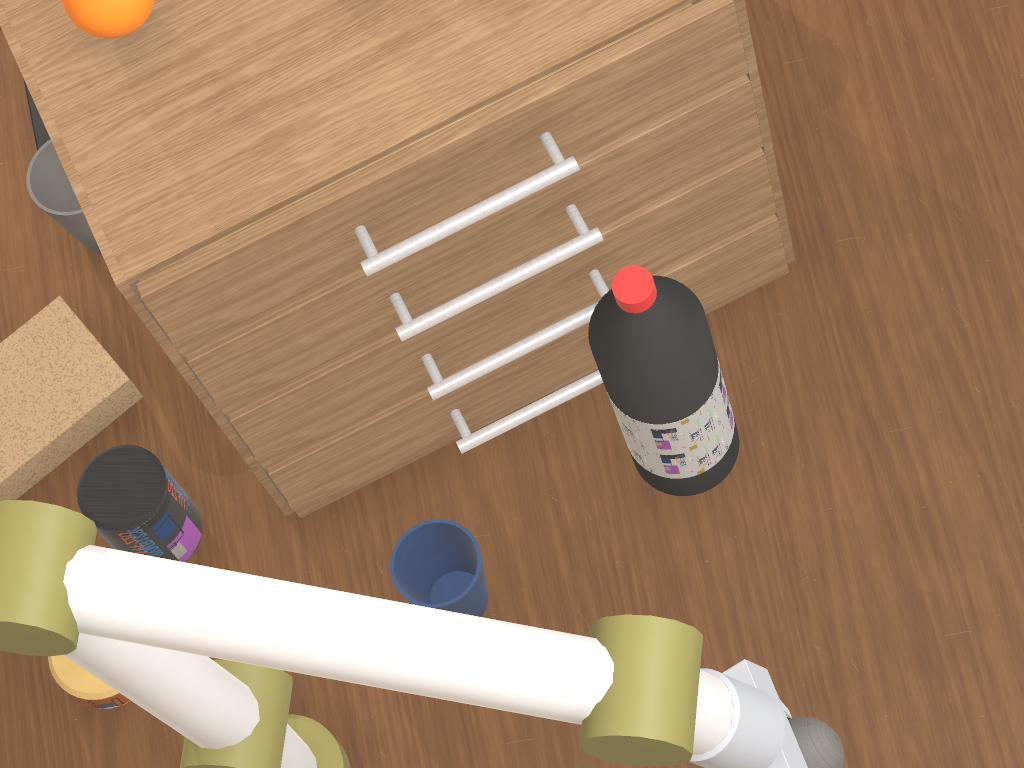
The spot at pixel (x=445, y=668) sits 172 centimeters from the camera.
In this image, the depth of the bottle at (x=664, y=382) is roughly 199 centimeters.
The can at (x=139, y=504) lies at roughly 216 centimeters from the camera.
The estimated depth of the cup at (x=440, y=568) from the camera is 220 centimeters.
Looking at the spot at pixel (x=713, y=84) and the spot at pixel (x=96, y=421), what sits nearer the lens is the spot at pixel (x=713, y=84).
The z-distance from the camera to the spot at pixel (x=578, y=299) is 213 centimeters.
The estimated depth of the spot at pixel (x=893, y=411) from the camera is 220 centimeters.
